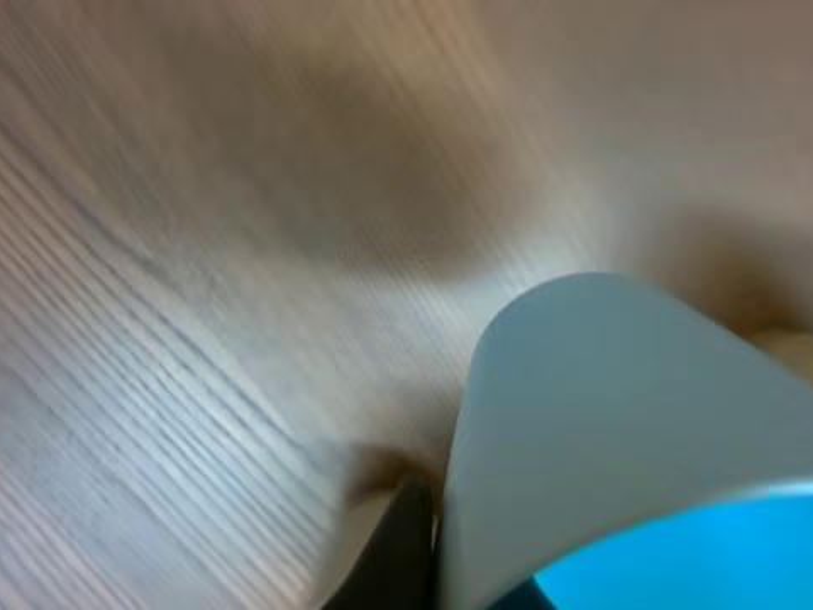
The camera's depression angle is 73 degrees.
